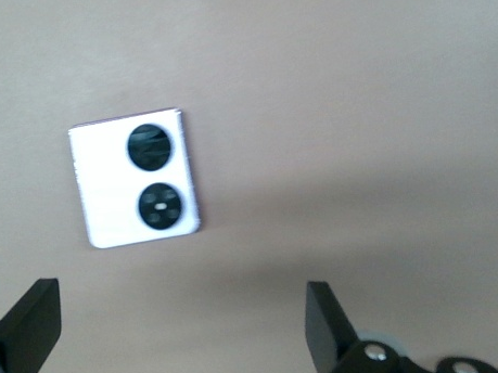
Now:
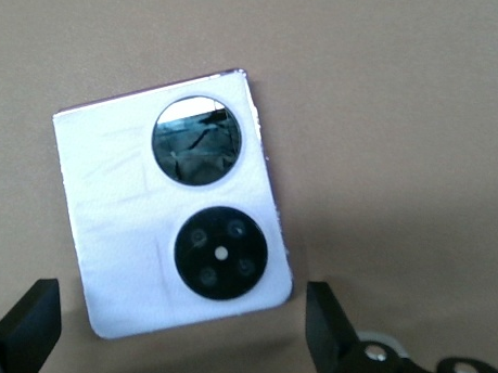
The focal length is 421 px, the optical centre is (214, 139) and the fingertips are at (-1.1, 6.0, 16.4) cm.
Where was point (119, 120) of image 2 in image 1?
[108, 134]
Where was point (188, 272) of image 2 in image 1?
[144, 215]
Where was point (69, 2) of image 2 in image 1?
[71, 56]
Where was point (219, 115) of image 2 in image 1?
[162, 134]
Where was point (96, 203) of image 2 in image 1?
[95, 179]
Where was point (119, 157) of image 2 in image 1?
[109, 154]
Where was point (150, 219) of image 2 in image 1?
[124, 188]
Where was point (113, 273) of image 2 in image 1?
[103, 215]
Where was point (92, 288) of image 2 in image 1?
[93, 223]
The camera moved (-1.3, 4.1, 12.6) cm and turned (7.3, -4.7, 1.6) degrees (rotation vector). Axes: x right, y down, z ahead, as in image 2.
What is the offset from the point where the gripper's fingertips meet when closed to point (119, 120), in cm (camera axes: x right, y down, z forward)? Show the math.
Match in image 1: (108, 134)
Lens distortion: small
Corrected for the turn = (108, 134) rotated by (-7.3, 4.7, -1.6) degrees = (144, 190)
Parallax in y = 190 - 120 = 70 px
Pixels from centre = 190 - 139 = 51 px
Depth = (focal length * move down - pixels from centre * move ahead) / parallax = (421 * 4.1 - 51 * 12.6) / 70 = (1726.1 - 642.6) / 70 = 1083.5 / 70 = 15.5 cm
Right of the camera = (x - centre x) * depth / focal length = (119 - 214) * 15.5 / 421 = -3.5 cm
Down from the camera = (y - centre y) * depth / focal length = (120 - 139) * 15.5 / 421 = -0.7 cm
Offset = (right, down, depth) - fingertips = (-3.5, -0.7, 15.5) - (-1.1, 6.0, 16.4) = (-2.4, -6.7, -0.9) cm
Would the fingertips close on that exact spot? no
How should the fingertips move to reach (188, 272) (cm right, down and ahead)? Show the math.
Match in image 1: (144, 215)
Lens distortion: small
Corrected for the turn = (144, 215) rotated by (-7.3, 4.7, -1.6) degrees = (180, 272)
Parallax in x = 180 - 188 = -8 px, too small to triangulate
Depth ~ 14.4 cm
Right of the camera = (x - centre x) * depth / focal length = (188 - 214) * 14.4 / 421 = -0.9 cm
Down from the camera = (y - centre y) * depth / focal length = (272 - 139) * 14.4 / 421 = 4.5 cm
Offset = (right, down, depth) - fingertips = (-0.9, 4.5, 14.4) - (-1.1, 6.0, 16.4) = (0.2, -1.5, -2.0) cm
Would the fingertips close on that exact spot? maybe
